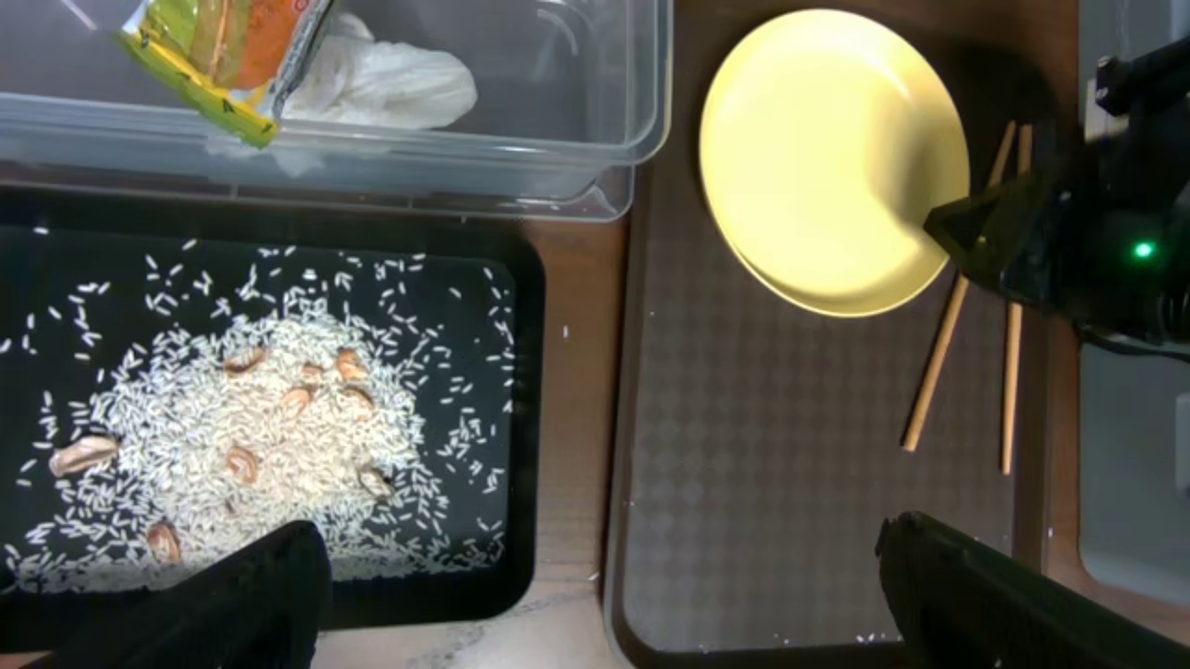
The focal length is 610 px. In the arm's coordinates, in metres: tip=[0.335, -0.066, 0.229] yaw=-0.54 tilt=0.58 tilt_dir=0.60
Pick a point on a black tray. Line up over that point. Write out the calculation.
Black tray: pixel (108, 229)
Where the gripper would land: (480, 424)
Offset right in the image ~ -0.177 m
Offset up in the image ~ 0.095 m
Image right, in the arm's axes = (cos(yaw), sin(yaw)) = (cos(-0.54), sin(-0.54)) = (0.858, -0.514)
Image up, in the arm's axes = (-sin(yaw), cos(yaw)) = (0.514, 0.858)
Move = offset right * image right + offset up * image up = -0.177 * (0.858, -0.514) + 0.095 * (0.514, 0.858) = (-0.103, 0.172) m
Target = tip + move = (0.335, -0.066) + (-0.103, 0.172) = (0.232, 0.106) m
Distance to move = sqrt((-0.103)**2 + 0.172**2) = 0.200 m
Lined up before moving (within 0.02 m)? 0.200 >= 0.02, so no
